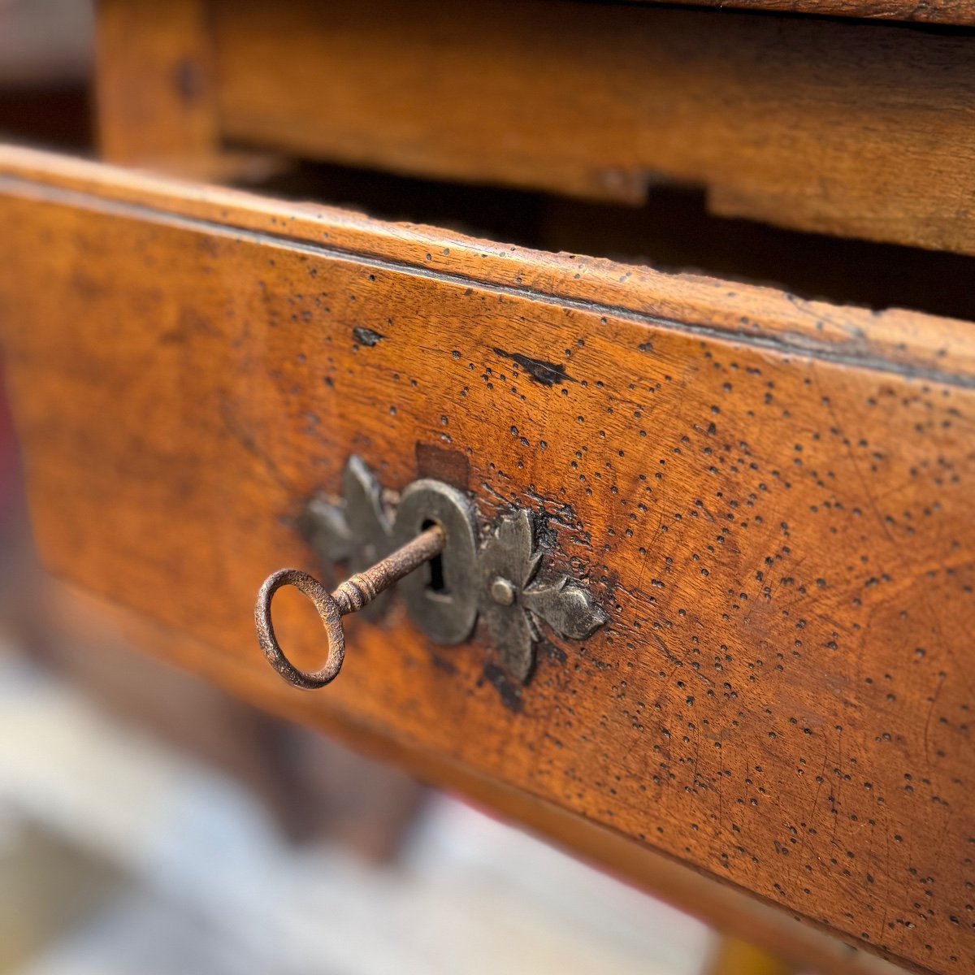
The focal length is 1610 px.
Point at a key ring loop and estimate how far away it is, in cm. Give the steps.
Pixel: (326, 618)
Edge pixels: (279, 569), (320, 686)
Size in the image = sqrt((320 - 279)**2 + (686 - 569)**2) = 124 px
Actual size ~ 2.8 cm
Distance = focal length * actual size / size in the image = 1610 * 2.8 / 124 = 36.4 cm
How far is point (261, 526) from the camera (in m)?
0.444
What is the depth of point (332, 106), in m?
0.509
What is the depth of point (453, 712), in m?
0.423
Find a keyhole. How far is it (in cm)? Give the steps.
Pixel: (435, 569)
Edge pixels: (428, 518), (440, 595)
Size in the image = sqrt((440 - 428)**2 + (595 - 518)**2) = 78 px
Actual size ~ 1.9 cm
Distance = focal length * actual size / size in the image = 1610 * 1.9 / 78 = 39.2 cm
